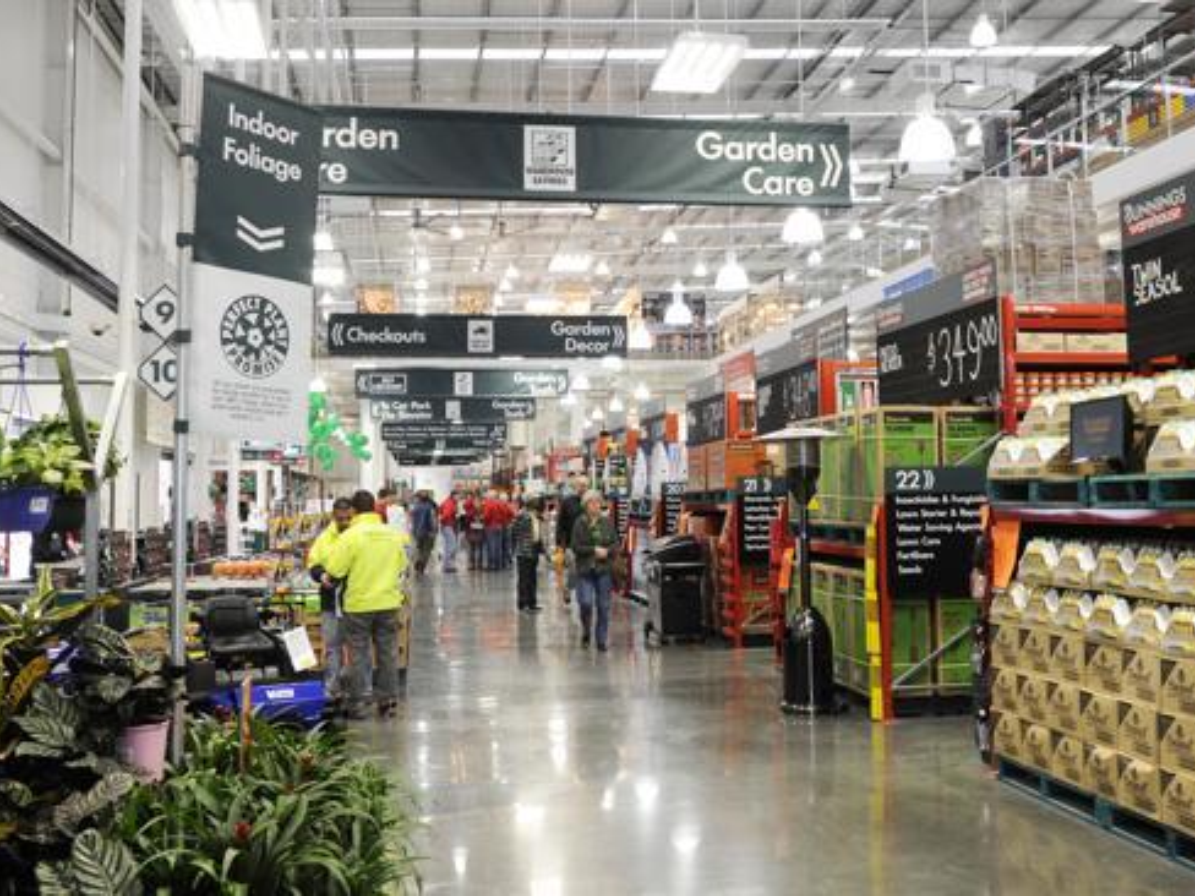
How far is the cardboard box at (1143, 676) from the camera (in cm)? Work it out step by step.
Opposite edges: (1142, 649), (1142, 700)
True span ≈ 23.7 cm
Apparent span = 700 − 649 = 51 px
Focal length ≈ 1140 px
Distance from the camera = focal length × true span / apparent span = 1140 × 23.7 / 51 = 529.8 cm
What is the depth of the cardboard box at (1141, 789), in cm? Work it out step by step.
Opposite edges: (1139, 758), (1139, 812)
True span ≈ 24.7 cm
Apparent span = 812 − 758 = 54 px
Distance from the camera = focal length × true span / apparent span = 1140 × 24.7 / 54 = 521.4 cm
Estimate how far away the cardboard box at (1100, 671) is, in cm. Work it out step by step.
Opposite edges: (1103, 642), (1103, 691)
True span ≈ 23.9 cm
Apparent span = 691 − 642 = 49 px
Distance from the camera = focal length × true span / apparent span = 1140 × 23.9 / 49 = 556.0 cm
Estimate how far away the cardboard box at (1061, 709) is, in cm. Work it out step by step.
Opposite edges: (1063, 682), (1063, 730)
True span ≈ 24.7 cm
Apparent span = 730 − 682 = 48 px
Distance from the camera = focal length × true span / apparent span = 1140 × 24.7 / 48 = 586.6 cm
